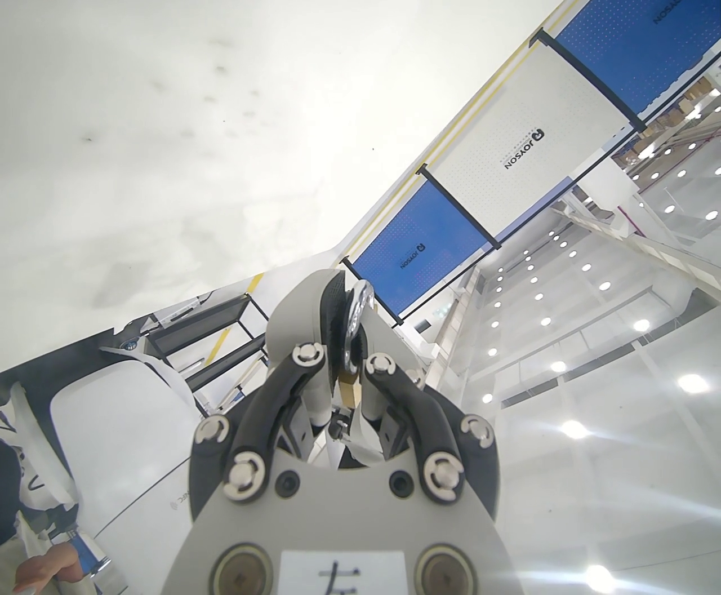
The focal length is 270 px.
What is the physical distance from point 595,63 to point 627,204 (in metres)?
9.25

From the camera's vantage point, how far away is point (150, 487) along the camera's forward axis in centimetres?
38.5

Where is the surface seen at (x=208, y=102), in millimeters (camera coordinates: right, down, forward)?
(-84, -115, 152)

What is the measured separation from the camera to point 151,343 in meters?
1.73

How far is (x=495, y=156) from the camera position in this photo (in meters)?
2.49

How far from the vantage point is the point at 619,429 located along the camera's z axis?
20.841 feet

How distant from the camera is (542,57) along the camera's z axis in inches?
80.35

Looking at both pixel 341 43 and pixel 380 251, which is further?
pixel 380 251

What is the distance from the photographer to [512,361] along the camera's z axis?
9335mm

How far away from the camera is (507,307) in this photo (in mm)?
10589

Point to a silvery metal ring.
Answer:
(355, 315)

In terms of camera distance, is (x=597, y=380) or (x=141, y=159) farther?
(x=597, y=380)

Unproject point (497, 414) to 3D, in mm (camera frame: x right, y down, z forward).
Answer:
(4775, 3806, 8591)

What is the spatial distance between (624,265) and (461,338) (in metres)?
6.00

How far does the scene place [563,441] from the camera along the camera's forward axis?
277.33 inches

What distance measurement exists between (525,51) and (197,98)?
3.17 metres

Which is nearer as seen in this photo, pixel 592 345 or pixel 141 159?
pixel 141 159

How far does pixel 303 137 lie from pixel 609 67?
10.068ft
